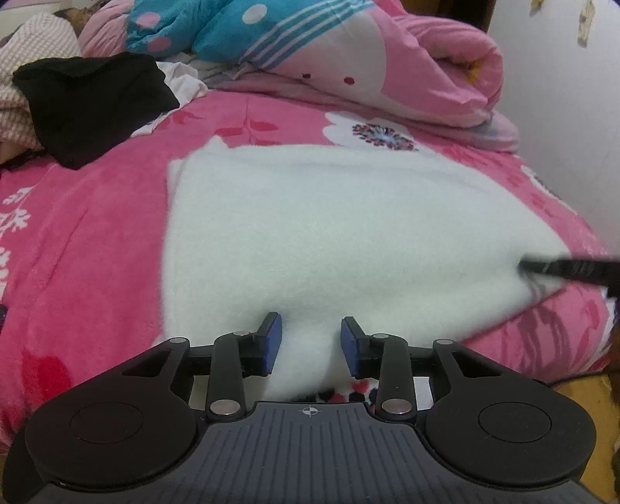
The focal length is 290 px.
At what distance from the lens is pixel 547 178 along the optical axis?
47.40 inches

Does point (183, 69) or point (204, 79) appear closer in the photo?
point (183, 69)

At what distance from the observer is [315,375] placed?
14.6 centimetres

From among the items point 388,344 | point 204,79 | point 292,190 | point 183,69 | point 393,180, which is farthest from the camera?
point 204,79

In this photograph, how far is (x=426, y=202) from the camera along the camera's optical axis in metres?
0.26

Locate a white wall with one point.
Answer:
(562,116)

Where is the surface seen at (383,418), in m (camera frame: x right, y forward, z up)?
(0.017, 0.060, -0.039)

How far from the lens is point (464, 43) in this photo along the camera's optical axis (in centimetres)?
48.6

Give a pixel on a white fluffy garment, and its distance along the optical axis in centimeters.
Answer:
(329, 225), 20.0 centimeters

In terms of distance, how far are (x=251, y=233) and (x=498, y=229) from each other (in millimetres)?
242

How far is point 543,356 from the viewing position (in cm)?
19.5

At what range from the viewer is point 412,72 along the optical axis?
45.9cm

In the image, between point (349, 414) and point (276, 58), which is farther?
point (276, 58)

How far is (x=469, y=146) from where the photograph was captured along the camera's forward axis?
25.26 inches

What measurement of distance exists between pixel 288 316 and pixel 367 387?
0.06 metres

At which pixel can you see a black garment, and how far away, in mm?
[93, 109], 285 mm

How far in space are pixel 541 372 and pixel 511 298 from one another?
0.08 meters

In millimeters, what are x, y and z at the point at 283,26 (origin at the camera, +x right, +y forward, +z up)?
(-55, 443, 455)

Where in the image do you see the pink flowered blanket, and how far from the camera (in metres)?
(78, 252), 0.171 metres

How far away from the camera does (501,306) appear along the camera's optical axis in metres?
0.20

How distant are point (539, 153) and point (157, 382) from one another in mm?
1916
